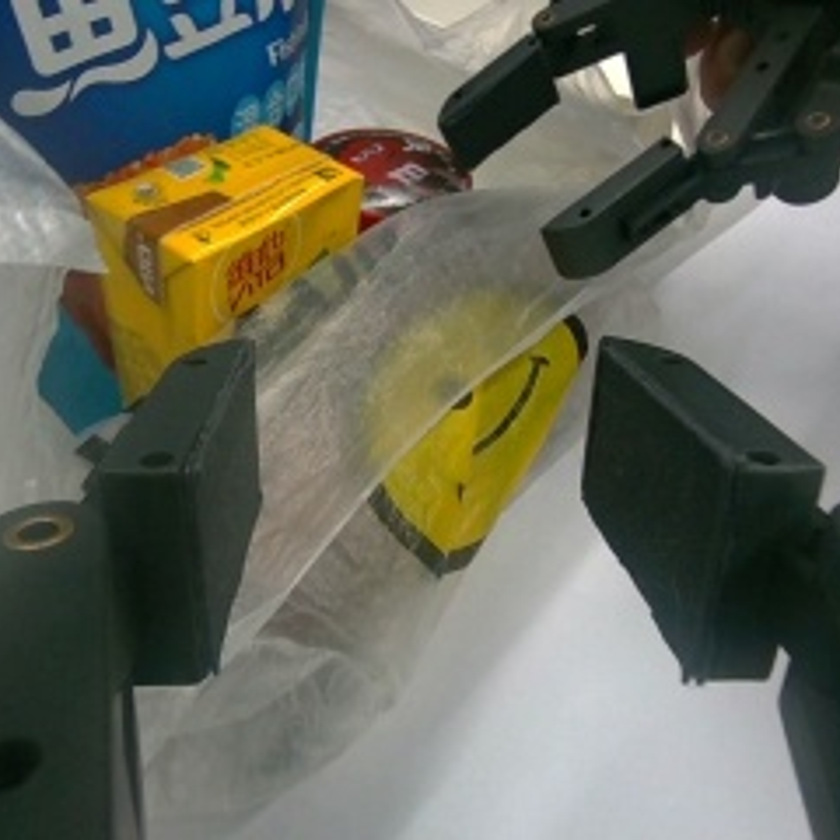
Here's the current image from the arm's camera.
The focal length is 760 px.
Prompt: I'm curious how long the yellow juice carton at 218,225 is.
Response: 72 millimeters

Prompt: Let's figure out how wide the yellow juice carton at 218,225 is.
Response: 42 millimeters

